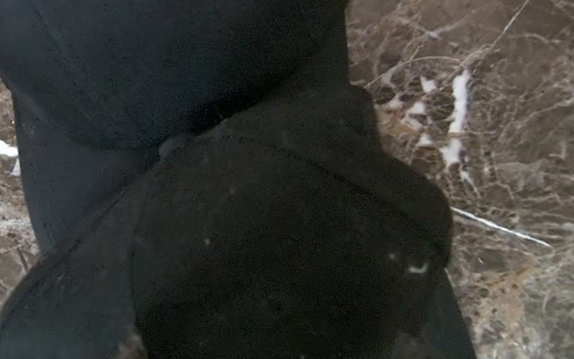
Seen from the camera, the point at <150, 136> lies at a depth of 151 mm.
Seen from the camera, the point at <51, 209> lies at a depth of 185 mm.
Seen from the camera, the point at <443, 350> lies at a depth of 151 mm.
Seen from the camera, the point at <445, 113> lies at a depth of 170 mm.
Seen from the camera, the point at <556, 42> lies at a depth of 162 mm.
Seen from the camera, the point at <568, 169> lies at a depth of 162 mm.
